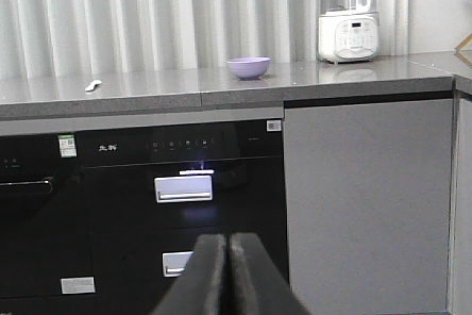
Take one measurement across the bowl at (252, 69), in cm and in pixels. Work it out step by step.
Real size: about 11.8 cm
Edge pixels: (229, 69), (268, 69)
Apparent size = 268 - 229 = 39 px
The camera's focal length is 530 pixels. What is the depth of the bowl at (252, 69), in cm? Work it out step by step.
Depth = focal length * real size / apparent size = 530 * 11.8 / 39 = 160.4 cm
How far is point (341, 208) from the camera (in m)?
1.506
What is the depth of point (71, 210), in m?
1.529
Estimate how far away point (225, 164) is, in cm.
148.7
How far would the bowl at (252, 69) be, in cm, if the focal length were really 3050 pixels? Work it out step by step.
Depth = focal length * real size / apparent size = 3050 * 11.8 / 39 = 922.8 cm
